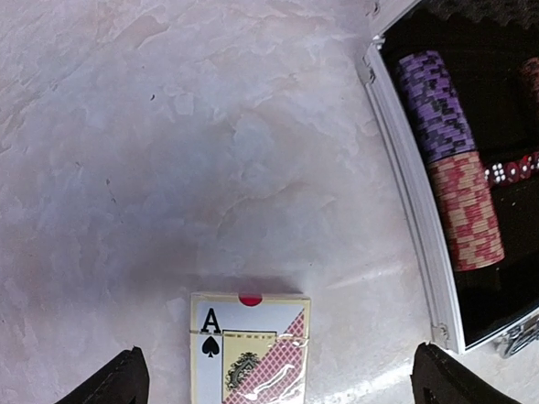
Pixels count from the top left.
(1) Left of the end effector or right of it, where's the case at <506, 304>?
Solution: right
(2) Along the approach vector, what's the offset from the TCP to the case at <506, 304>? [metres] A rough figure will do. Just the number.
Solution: 0.06
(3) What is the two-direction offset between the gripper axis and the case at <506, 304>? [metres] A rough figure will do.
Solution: 0.16 right, then 0.05 down
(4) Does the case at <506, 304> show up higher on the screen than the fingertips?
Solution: yes
